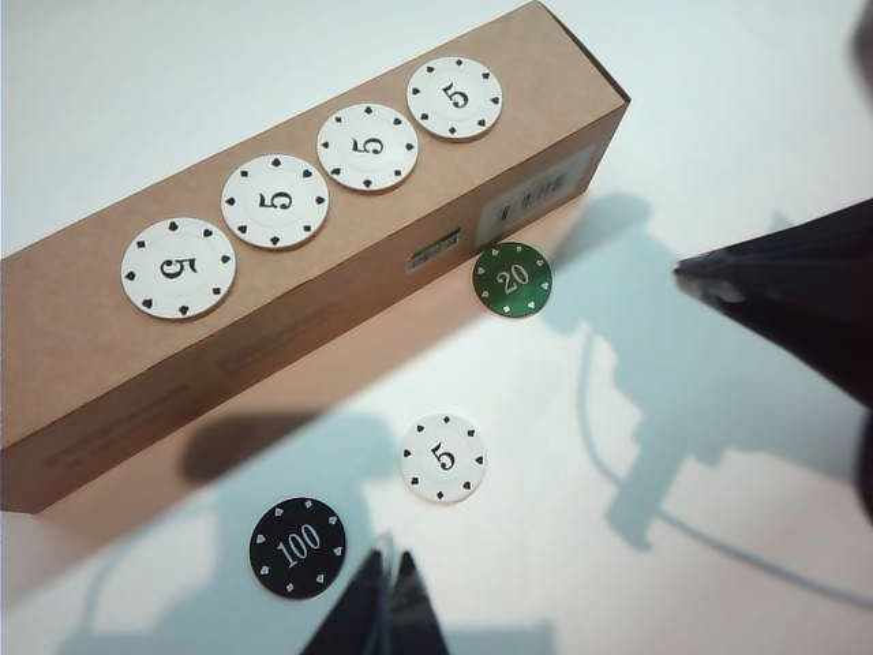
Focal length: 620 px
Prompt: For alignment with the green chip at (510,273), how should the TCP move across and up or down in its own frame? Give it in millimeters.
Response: right: 38 millimeters, down: 43 millimeters

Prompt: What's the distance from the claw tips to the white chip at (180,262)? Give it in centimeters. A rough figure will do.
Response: 16 centimeters

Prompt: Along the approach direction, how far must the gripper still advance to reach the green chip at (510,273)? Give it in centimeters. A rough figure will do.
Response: 21 centimeters

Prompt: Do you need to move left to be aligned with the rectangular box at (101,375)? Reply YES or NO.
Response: YES

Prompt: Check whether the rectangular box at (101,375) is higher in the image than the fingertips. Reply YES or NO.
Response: YES

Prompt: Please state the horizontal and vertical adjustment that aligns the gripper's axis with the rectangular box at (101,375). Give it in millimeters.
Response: left: 107 millimeters, down: 35 millimeters

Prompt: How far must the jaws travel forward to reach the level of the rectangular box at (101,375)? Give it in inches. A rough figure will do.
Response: 4 inches

